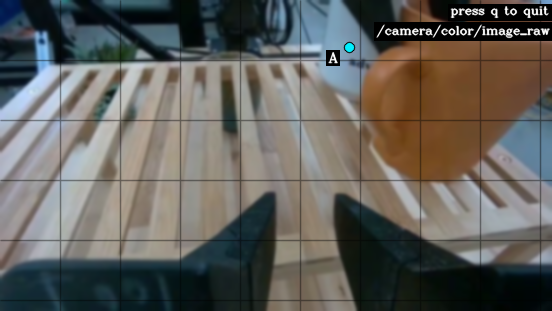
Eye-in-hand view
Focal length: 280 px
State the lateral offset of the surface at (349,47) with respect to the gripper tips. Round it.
Right 5cm
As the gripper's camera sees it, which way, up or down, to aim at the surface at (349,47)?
Up
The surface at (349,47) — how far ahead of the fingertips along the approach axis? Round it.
Approximately 15cm
